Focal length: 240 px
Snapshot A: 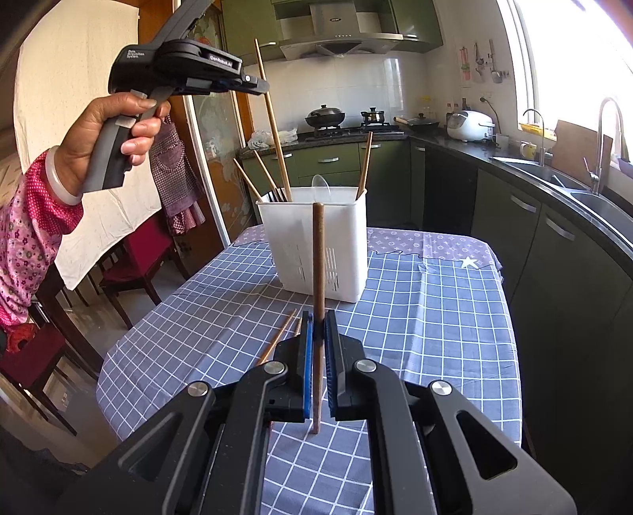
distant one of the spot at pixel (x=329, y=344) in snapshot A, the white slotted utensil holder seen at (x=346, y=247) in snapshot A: The white slotted utensil holder seen at (x=346, y=247) in snapshot A.
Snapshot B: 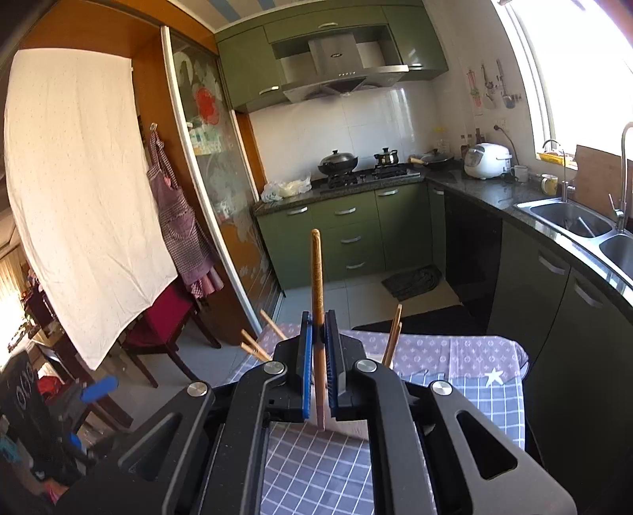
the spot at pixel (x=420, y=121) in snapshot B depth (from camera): 180.3 centimeters.
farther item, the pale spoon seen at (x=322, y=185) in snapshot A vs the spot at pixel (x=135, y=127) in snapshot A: The pale spoon seen at (x=322, y=185) in snapshot A.
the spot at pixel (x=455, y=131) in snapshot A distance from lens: 120.3 centimeters.
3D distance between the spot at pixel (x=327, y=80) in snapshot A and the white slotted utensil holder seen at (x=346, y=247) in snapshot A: 215.9 centimeters.
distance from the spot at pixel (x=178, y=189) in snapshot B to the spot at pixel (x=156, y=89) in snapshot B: 63.1 centimeters.
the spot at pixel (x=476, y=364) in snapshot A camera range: 23.0 centimeters.
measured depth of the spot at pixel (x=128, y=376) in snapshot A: 27.1 centimeters.
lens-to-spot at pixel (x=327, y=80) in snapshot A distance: 174.7 centimeters.
